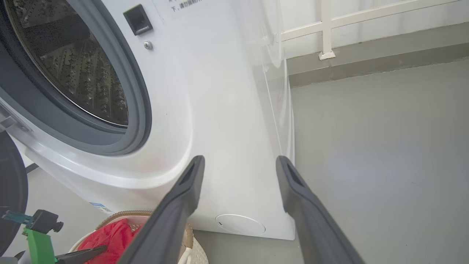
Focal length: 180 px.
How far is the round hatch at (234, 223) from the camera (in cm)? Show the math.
True span ≈ 9.9 cm
Opposite edges: (215, 221), (265, 227)
Span in pixels = √((265 − 215)² + (227 − 221)²) = 50 px
Distance from the camera = focal length × true span / span in pixels = 180 × 9.9 / 50 = 35.6 cm
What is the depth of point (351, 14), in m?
0.65
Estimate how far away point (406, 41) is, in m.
0.66
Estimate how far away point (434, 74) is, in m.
0.56
